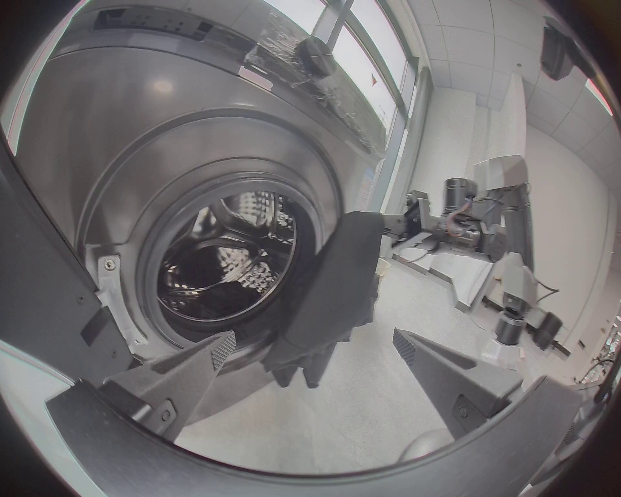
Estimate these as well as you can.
How far away does point (x=358, y=340) sit from the point where this was shot?
approx. 0.786 m
Nearer to camera: point (x=352, y=393), or point (x=235, y=190)?
point (x=235, y=190)
How far into the scene is point (x=408, y=271), counting from the camera?
approx. 2.125 m
Find the distance between point (x=310, y=115) and the camera.
approx. 0.190 m
Estimate the camera's range to point (x=439, y=318).
approx. 1.126 m
